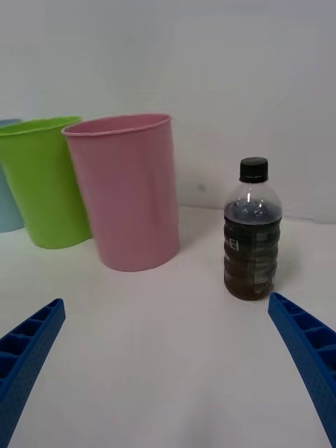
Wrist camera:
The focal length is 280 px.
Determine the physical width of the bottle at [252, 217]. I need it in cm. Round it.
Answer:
approx. 6 cm
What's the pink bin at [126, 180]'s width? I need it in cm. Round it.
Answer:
approx. 14 cm
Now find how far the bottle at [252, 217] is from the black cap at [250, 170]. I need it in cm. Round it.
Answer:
approx. 5 cm
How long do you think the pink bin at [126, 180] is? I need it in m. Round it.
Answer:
approx. 0.26 m
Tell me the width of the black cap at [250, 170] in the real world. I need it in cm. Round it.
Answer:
approx. 3 cm
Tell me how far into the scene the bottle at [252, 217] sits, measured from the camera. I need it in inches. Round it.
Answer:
approx. 12 in
